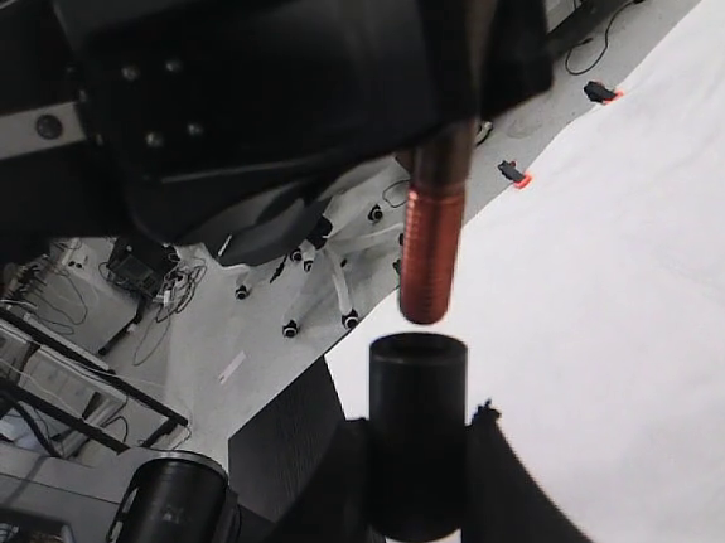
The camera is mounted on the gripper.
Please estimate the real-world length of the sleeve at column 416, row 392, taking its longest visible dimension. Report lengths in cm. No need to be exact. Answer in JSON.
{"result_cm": 4}

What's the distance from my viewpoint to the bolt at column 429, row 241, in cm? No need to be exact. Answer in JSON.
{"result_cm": 11}

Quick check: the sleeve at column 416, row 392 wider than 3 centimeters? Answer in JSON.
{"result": false}

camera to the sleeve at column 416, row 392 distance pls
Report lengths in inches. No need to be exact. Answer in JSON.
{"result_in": 4}

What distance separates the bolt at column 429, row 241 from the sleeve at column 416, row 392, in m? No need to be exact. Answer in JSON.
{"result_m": 0.03}

